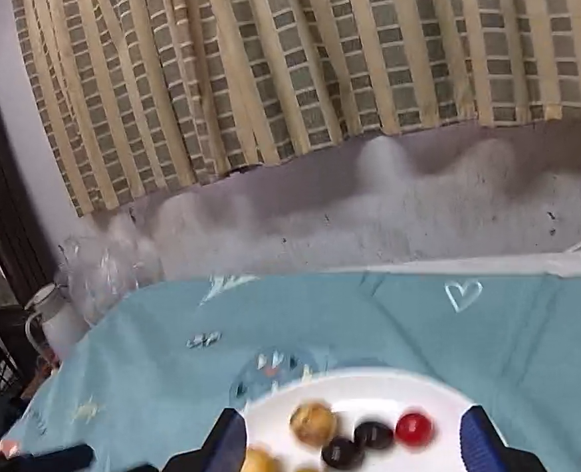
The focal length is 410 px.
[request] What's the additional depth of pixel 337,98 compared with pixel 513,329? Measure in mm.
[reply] Pixel 337,98 sits 493 millimeters further back.
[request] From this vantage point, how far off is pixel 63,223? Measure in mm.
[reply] It's roughly 1423 millimeters from the lens.
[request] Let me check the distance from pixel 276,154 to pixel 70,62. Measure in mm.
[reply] Around 711 millimeters.
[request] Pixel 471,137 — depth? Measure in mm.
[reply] It's roughly 827 millimeters from the lens.
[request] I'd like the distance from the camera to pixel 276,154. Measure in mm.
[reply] 816 millimeters from the camera.
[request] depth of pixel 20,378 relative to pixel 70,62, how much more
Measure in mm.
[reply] 699 millimeters farther.
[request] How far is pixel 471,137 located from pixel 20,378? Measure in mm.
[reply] Around 2164 millimeters.
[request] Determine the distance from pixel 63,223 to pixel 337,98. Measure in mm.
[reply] Approximately 1160 millimeters.
